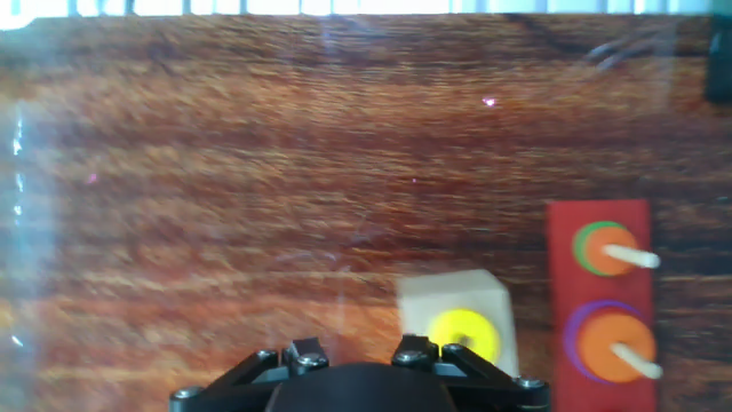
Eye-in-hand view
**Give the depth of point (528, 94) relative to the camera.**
Roughly 0.345 meters.

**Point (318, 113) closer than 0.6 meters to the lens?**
Yes.

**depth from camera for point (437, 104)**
Roughly 0.347 meters.

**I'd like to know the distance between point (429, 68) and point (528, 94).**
Roughly 0.068 meters.

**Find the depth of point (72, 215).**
Roughly 0.357 meters.

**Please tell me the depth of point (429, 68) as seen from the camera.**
Roughly 0.346 meters.

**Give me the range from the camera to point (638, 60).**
Roughly 0.341 meters.

